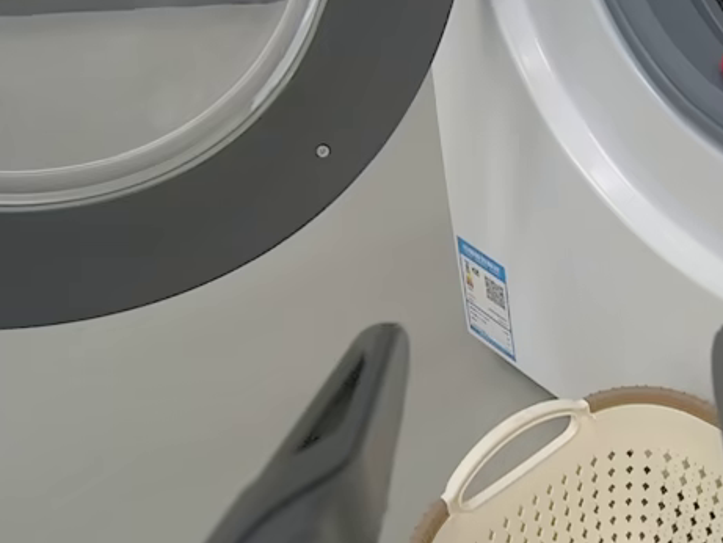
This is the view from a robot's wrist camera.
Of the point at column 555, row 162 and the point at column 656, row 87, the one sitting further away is the point at column 555, row 162.
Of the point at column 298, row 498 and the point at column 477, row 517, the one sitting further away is the point at column 477, row 517.
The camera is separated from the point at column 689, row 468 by 19.6in.
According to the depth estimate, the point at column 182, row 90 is 18.1in from the camera.
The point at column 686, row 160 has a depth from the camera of 17.3in.
